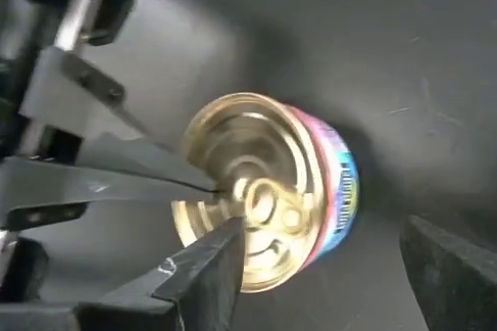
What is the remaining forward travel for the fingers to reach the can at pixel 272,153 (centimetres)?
3.9 cm.
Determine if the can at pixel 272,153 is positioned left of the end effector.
Yes.
